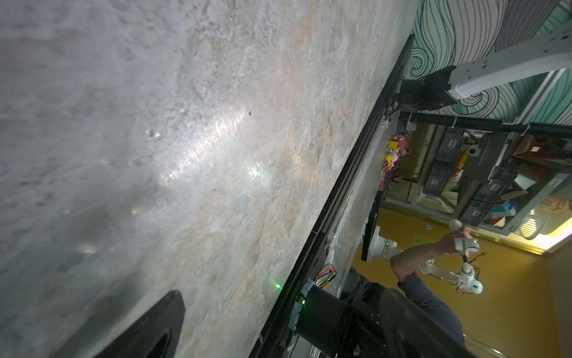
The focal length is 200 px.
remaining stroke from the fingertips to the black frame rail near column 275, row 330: 7.8 cm
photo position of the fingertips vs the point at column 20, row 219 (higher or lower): lower
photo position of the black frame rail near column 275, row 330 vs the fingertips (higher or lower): lower
